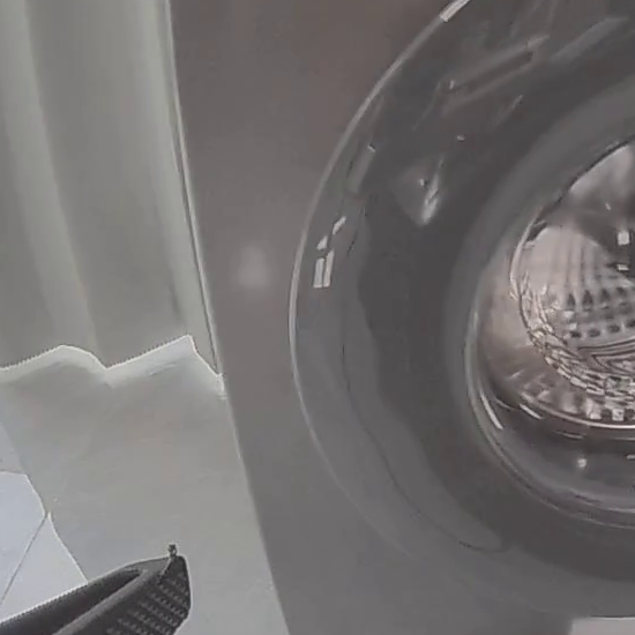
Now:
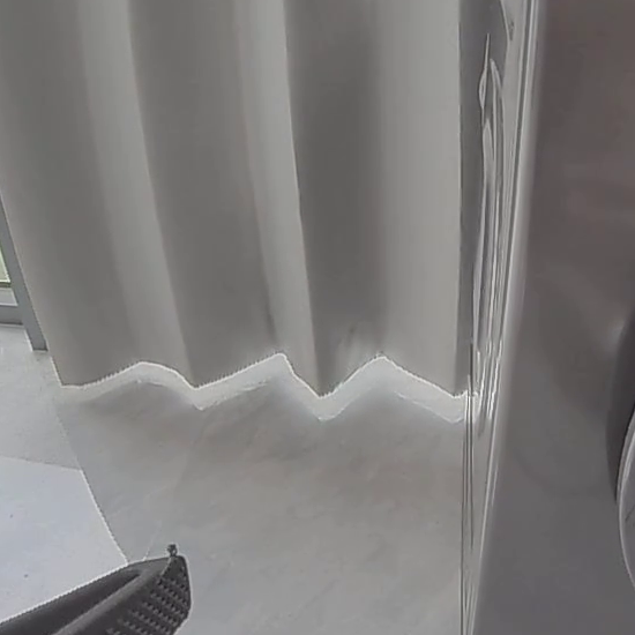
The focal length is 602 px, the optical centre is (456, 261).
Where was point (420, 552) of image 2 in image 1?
hidden
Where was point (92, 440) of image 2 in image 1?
[15, 418]
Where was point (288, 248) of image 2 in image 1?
[178, 233]
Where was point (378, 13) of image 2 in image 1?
hidden
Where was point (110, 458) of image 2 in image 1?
[24, 432]
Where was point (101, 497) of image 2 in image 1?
[12, 465]
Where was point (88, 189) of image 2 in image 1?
[2, 183]
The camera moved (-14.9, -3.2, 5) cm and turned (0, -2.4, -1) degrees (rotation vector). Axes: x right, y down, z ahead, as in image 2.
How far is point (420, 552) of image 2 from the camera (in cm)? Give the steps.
Match in image 1: hidden, so can't triangulate
Depth ≈ 71.5 cm
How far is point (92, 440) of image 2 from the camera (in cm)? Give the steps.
Match in image 1: (15, 418)
Lens distortion: too large to triangulate
Depth ≈ 83.7 cm
